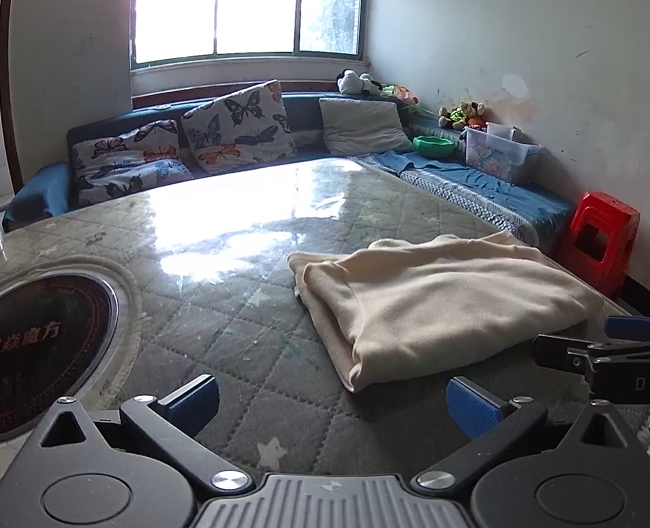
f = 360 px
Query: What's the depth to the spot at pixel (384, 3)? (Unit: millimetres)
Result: 2443
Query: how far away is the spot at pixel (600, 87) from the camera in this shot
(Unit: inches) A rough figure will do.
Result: 49
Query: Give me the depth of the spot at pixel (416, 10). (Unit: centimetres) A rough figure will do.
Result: 219
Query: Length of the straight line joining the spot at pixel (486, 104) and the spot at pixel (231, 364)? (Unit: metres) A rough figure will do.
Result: 2.38
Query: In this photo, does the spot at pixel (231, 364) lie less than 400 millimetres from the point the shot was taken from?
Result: Yes.
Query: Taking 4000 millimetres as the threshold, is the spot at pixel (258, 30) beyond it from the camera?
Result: No.
